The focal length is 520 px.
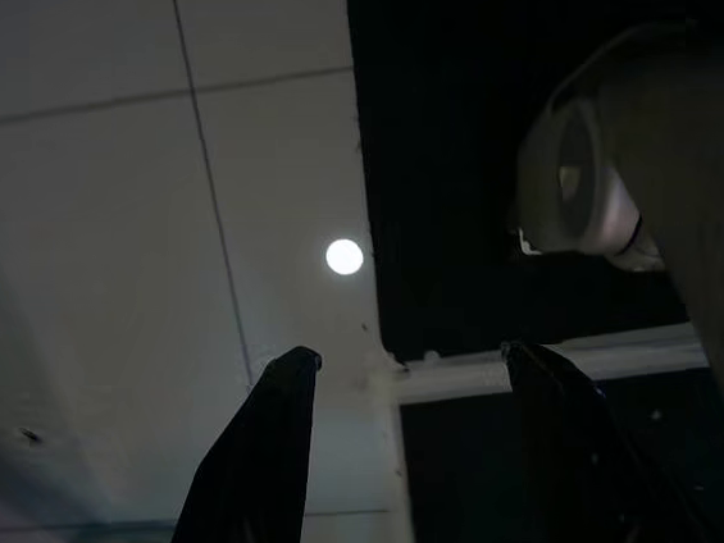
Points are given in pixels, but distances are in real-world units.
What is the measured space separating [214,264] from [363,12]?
13.86 inches

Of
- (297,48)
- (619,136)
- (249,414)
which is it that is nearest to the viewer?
(249,414)

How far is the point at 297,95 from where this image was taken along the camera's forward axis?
61.1cm

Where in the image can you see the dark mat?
[461, 168]

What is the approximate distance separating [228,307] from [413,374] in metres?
0.261

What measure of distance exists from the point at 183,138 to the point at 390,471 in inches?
20.86

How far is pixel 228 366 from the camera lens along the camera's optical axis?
28.20 inches

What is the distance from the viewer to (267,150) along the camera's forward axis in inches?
24.81

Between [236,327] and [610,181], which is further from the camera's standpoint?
[236,327]

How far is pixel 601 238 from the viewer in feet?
0.851

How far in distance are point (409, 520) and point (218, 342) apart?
0.389m

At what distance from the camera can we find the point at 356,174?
0.631 m

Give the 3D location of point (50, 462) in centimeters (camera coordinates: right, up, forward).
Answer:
(-49.1, -30.3, 81.0)

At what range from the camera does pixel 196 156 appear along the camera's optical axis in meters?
0.638

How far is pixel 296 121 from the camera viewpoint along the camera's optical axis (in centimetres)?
61.9

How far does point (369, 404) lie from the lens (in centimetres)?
70.9

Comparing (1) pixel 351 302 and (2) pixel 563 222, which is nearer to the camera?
(2) pixel 563 222

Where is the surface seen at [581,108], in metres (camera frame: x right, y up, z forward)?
(0.116, 0.086, 0.275)
